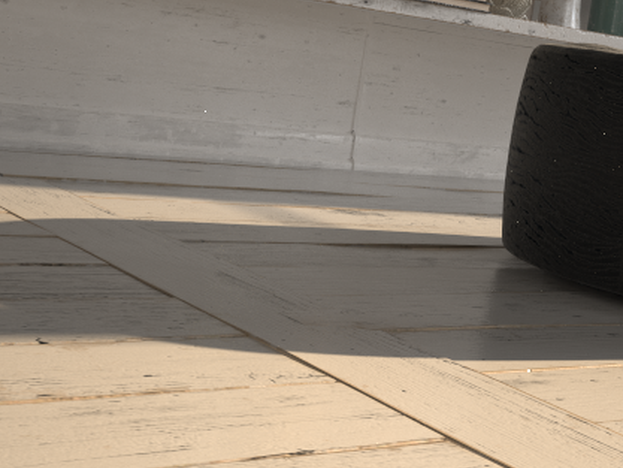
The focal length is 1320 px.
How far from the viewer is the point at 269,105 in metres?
2.88

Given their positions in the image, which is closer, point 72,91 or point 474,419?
point 474,419

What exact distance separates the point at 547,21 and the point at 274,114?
2.25ft

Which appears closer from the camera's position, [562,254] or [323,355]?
[323,355]

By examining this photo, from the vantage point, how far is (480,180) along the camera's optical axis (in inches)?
125

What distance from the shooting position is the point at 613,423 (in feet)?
3.86

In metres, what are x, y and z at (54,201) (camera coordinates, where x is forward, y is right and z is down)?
(1.99, -0.37, -0.05)

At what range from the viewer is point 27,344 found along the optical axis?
121cm

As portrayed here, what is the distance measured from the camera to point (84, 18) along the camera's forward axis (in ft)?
8.56

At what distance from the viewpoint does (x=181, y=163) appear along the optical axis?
2668mm

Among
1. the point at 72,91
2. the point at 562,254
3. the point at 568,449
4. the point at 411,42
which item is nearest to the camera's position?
the point at 568,449

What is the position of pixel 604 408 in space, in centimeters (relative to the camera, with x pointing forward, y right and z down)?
(123, 27, 16)

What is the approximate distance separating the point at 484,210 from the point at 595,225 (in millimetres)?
836

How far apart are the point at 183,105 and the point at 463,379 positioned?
161 centimetres

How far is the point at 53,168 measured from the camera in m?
2.31

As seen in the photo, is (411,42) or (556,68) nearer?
(556,68)

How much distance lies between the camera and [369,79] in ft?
9.85

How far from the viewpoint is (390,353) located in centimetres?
133

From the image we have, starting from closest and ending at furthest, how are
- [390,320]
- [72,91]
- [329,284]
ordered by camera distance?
1. [390,320]
2. [329,284]
3. [72,91]

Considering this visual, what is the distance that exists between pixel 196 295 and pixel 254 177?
1120 millimetres

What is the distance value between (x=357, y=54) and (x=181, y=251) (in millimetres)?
1345

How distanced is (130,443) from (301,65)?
6.51 ft

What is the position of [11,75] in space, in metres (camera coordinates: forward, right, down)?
(2.56, -0.56, -0.30)
